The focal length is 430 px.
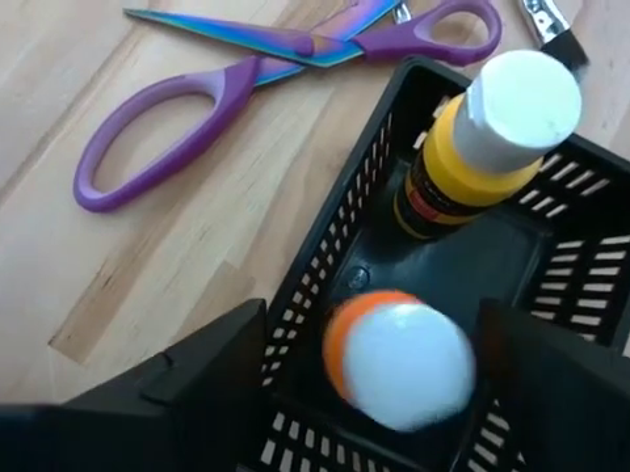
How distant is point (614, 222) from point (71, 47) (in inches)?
9.76

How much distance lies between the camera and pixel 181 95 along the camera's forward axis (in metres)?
0.200

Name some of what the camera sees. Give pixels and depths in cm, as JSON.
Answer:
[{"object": "orange bottle", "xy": [398, 361], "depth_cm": 8.5}, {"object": "yellow bottle", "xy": [482, 144], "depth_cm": 10.4}]

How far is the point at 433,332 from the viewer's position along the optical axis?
0.087 metres

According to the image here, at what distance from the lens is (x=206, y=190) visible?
193 mm

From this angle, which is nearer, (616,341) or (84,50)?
(616,341)

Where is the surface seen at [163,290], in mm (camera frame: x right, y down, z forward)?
(-65, 23, 185)

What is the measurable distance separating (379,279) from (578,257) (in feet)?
0.273

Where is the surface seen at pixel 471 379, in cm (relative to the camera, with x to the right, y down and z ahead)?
(3.3, 3.0, 8.7)

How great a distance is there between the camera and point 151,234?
7.44 inches

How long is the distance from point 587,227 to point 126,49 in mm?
221

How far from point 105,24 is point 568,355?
9.06 inches

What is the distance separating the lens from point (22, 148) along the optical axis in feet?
0.633

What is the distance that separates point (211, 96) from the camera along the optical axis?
198 mm

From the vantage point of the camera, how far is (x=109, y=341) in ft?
0.593

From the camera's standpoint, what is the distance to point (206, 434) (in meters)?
0.070

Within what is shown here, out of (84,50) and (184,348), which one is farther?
(84,50)

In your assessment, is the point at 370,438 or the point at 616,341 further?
the point at 370,438
